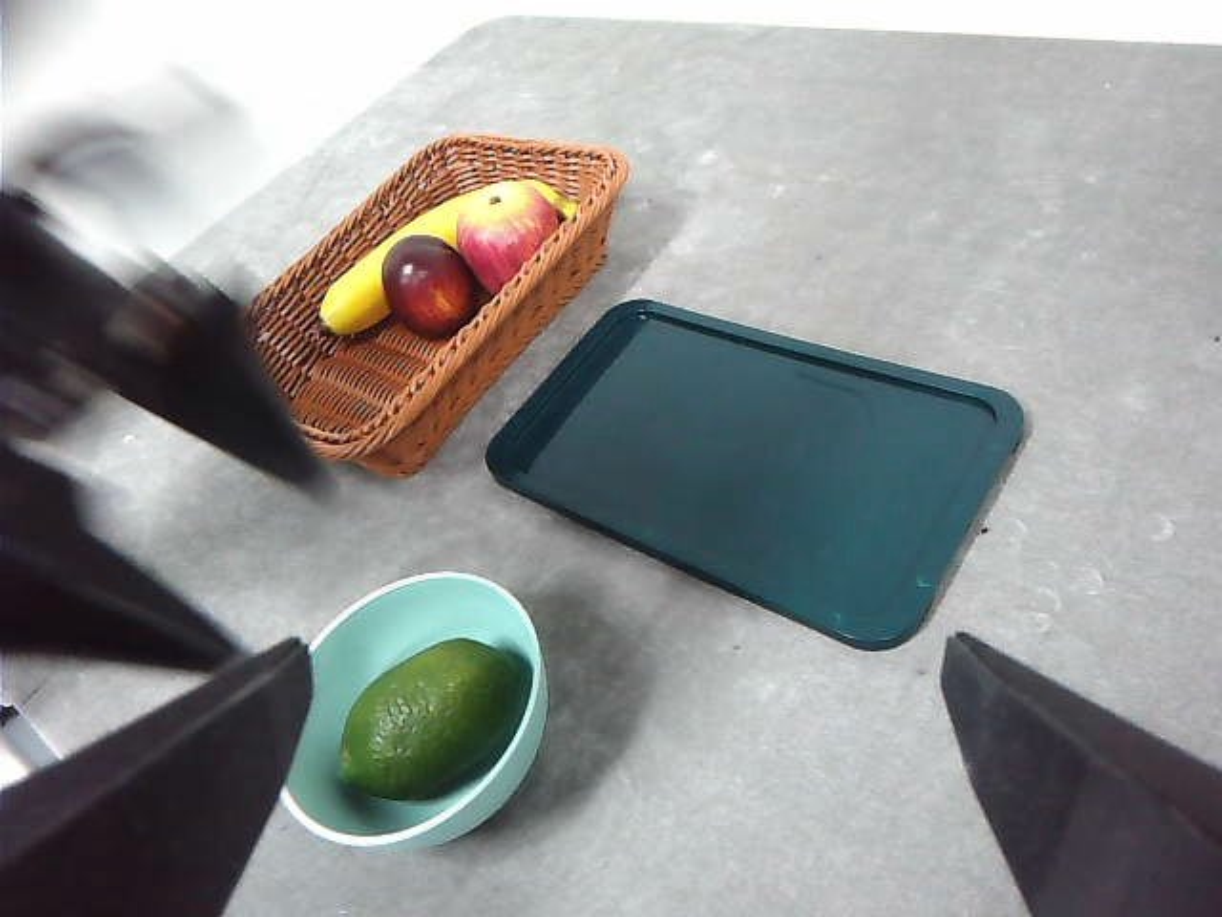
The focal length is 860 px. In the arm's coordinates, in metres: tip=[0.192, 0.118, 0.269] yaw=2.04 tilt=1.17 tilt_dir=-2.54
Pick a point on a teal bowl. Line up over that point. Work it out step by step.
Teal bowl: at (417, 612)
Where the gripper would land: below the picture
Offset right in the picture ≈ -0.161 m
Offset up in the picture ≈ 0.166 m
Picture right, in the arm's axes = (cos(yaw), sin(yaw)) = (cos(2.04), sin(2.04)) = (-0.452, 0.892)
Picture up, in the arm's axes = (-sin(yaw), cos(yaw)) = (-0.892, -0.452)
Move = offset right × picture right + offset up × picture up = -0.161 × (-0.452, 0.892) + 0.166 × (-0.892, -0.452) = (-0.075, -0.219) m
Goal = tip + move = (0.192, 0.118) + (-0.075, -0.219) = (0.117, -0.101) m
Length of the move = √((-0.075)² + (-0.219)²) = 0.231 m
Lined up before the move (within 0.02 m)? 0.231 ≥ 0.02, so no
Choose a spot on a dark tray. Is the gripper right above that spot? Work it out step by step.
Dark tray: at (816, 478)
Where the gripper would land: below the picture
Offset right in the picture ≈ 0.030 m
Offset up in the picture ≈ 0.239 m
Picture right, in the arm's axes = (cos(yaw), sin(yaw)) = (cos(2.04), sin(2.04)) = (-0.452, 0.892)
Picture up, in the arm's axes = (-sin(yaw), cos(yaw)) = (-0.892, -0.452)
Move = offset right × picture right + offset up × picture up = 0.030 × (-0.452, 0.892) + 0.239 × (-0.892, -0.452) = (-0.227, -0.081) m
Goal = tip + move = (0.192, 0.118) + (-0.227, -0.081) = (-0.035, 0.037) m
Length of the move = √((-0.227)² + (-0.081)²) = 0.241 m
Lined up (within 0.02 m)? 0.241 ≥ 0.02, so no
